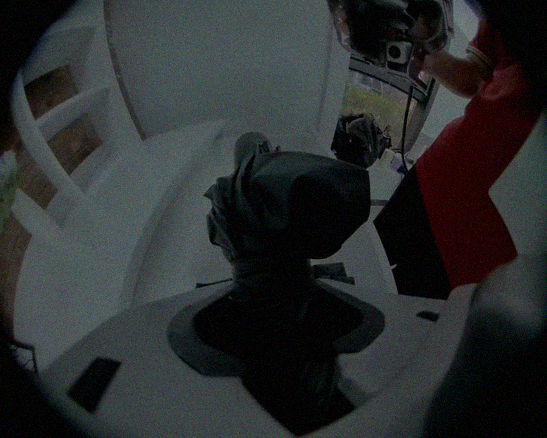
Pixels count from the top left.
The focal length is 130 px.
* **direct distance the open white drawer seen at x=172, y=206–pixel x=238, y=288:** 19.4cm.
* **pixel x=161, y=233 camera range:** 16.5cm.
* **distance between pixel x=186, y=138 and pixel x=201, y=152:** 11.1cm.
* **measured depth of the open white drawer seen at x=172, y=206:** 18.9cm.
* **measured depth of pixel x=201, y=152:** 20.8cm.
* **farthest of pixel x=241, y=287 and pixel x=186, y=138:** Pixel x=186, y=138.
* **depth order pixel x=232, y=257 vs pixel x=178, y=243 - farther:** Pixel x=178, y=243.
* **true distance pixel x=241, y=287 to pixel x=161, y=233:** 17.2cm.
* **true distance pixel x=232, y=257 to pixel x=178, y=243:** 18.4cm.
